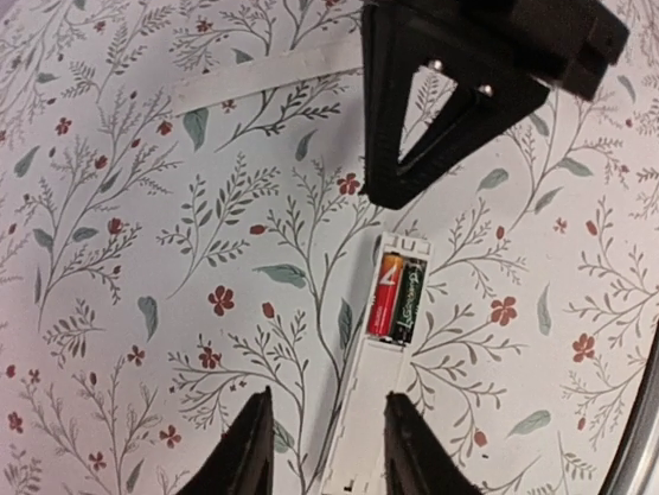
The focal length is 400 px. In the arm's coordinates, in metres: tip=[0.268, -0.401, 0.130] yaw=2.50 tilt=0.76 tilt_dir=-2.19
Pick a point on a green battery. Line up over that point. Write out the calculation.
Green battery: at (411, 281)
Where the gripper would land: (335, 368)
Gap right in the picture ≈ 0.040 m
Gap up in the picture ≈ 0.046 m
Picture right, in the arm's axes = (cos(yaw), sin(yaw)) = (cos(2.50), sin(2.50)) = (-0.801, 0.598)
Picture up, in the arm's axes = (-sin(yaw), cos(yaw)) = (-0.598, -0.801)
Move = gap right × picture right + gap up × picture up = 0.040 × (-0.801, 0.598) + 0.046 × (-0.598, -0.801) = (-0.060, -0.013) m
New position = tip + move = (0.268, -0.401) + (-0.060, -0.013) = (0.208, -0.414) m
Length of the move = √((-0.060)² + (-0.013)²) = 0.061 m
Already lined up (within 0.02 m)? 0.061 ≥ 0.02, so no
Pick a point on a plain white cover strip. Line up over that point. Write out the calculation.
Plain white cover strip: at (232, 82)
Where the gripper would land: (335, 368)
Gap right in the picture ≈ -0.072 m
Gap up in the picture ≈ 0.188 m
Picture right, in the arm's axes = (cos(yaw), sin(yaw)) = (cos(2.50), sin(2.50)) = (-0.801, 0.598)
Picture up, in the arm's axes = (-sin(yaw), cos(yaw)) = (-0.598, -0.801)
Move = gap right × picture right + gap up × picture up = -0.072 × (-0.801, 0.598) + 0.188 × (-0.598, -0.801) = (-0.055, -0.194) m
New position = tip + move = (0.268, -0.401) + (-0.055, -0.194) = (0.213, -0.595) m
Length of the move = √((-0.055)² + (-0.194)²) = 0.202 m
Already lined up (within 0.02 m)? 0.202 ≥ 0.02, so no
